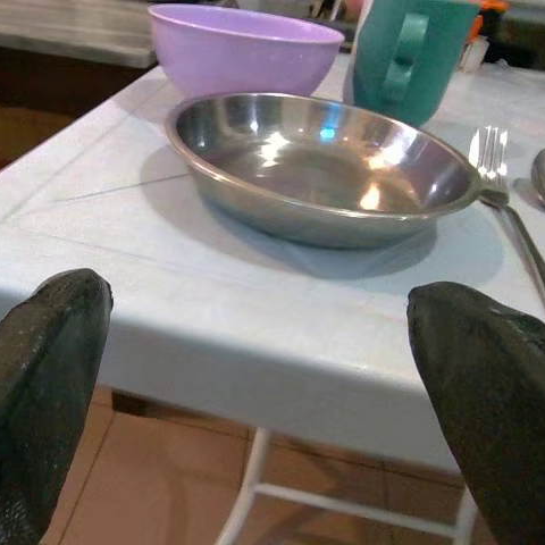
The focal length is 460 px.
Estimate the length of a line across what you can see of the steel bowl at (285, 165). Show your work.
Physical span: about 14.4 cm
Opposite edges: (170, 142), (470, 203)
Span in the image = sqrt((470 - 170)^2 + (203 - 142)^2) = 306 px
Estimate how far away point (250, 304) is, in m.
0.179
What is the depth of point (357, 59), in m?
0.363
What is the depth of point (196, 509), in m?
0.830
